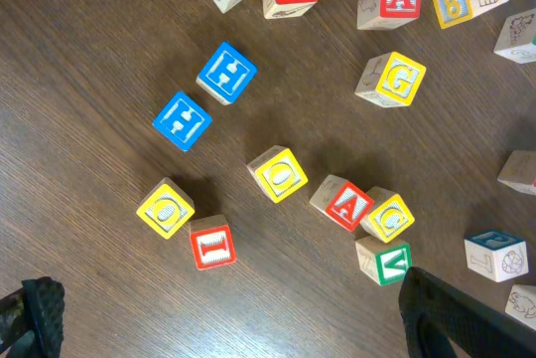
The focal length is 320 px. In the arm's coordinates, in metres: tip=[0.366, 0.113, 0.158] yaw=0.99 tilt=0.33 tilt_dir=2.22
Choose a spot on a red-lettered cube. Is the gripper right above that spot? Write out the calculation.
Red-lettered cube: pixel (211, 238)
Spot straight below the gripper: (196, 192)
Gap right in the image ≈ 0.010 m
Gap up in the image ≈ -0.029 m
Image right, in the arm's axes = (cos(yaw), sin(yaw)) = (cos(0.99), sin(0.99)) = (0.549, 0.836)
Image up, in the arm's axes = (-sin(yaw), cos(yaw)) = (-0.836, 0.549)
Move = gap right × image right + gap up × image up = 0.010 × (0.549, 0.836) + (-0.029) × (-0.836, 0.549) = (0.030, -0.008) m
New position = tip + move = (0.366, 0.113) + (0.030, -0.008) = (0.396, 0.105) m
Length of the move = √(0.030² + (-0.008)²) = 0.031 m
Lined up (within 0.02 m)? 0.031 ≥ 0.02, so no
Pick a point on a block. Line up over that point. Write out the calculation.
Block: pixel (167, 208)
Spot straight below the gripper: (196, 192)
Gap right in the image ≈ -0.022 m
Gap up in the image ≈ -0.006 m
Image right, in the arm's axes = (cos(yaw), sin(yaw)) = (cos(0.99), sin(0.99)) = (0.549, 0.836)
Image up, in the arm's axes = (-sin(yaw), cos(yaw)) = (-0.836, 0.549)
Move = gap right × image right + gap up × image up = -0.022 × (0.549, 0.836) + (-0.006) × (-0.836, 0.549) = (-0.007, -0.022) m
New position = tip + move = (0.366, 0.113) + (-0.007, -0.022) = (0.359, 0.091) m
Length of the move = √((-0.007)² + (-0.022)²) = 0.023 m
Lined up to begin with (within 0.02 m)? 0.023 ≥ 0.02, so no
